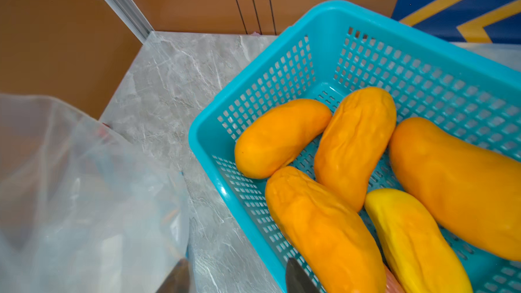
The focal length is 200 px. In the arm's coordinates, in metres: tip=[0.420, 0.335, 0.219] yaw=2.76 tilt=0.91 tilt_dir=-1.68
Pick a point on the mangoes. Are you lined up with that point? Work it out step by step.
Mangoes: at (324, 237)
Spot straight below the gripper: (273, 259)
Error right in the picture ≈ 0.046 m
Error up in the picture ≈ 0.016 m
Picture right, in the arm's axes = (cos(yaw), sin(yaw)) = (cos(2.76), sin(2.76)) = (-0.928, 0.372)
Picture up, in the arm's axes = (-sin(yaw), cos(yaw)) = (-0.372, -0.928)
Move = error right × picture right + error up × picture up = 0.046 × (-0.928, 0.372) + 0.016 × (-0.372, -0.928) = (-0.049, 0.002) m
Target = tip + move = (0.420, 0.335) + (-0.049, 0.002) = (0.371, 0.337) m
Length of the move = √((-0.049)² + 0.002²) = 0.049 m
Lined up (within 0.02 m)? 0.049 ≥ 0.02, so no
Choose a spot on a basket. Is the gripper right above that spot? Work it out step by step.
Basket: at (267, 77)
Spot straight below the gripper: (273, 259)
Error right in the picture ≈ 0.002 m
Error up in the picture ≈ 0.215 m
Picture right, in the arm's axes = (cos(yaw), sin(yaw)) = (cos(2.76), sin(2.76)) = (-0.928, 0.372)
Picture up, in the arm's axes = (-sin(yaw), cos(yaw)) = (-0.372, -0.928)
Move = error right × picture right + error up × picture up = 0.002 × (-0.928, 0.372) + 0.215 × (-0.372, -0.928) = (-0.082, -0.199) m
Target = tip + move = (0.420, 0.335) + (-0.082, -0.199) = (0.338, 0.136) m
Length of the move = √((-0.082)² + (-0.199)²) = 0.215 m
Lined up (within 0.02 m)? 0.215 ≥ 0.02, so no
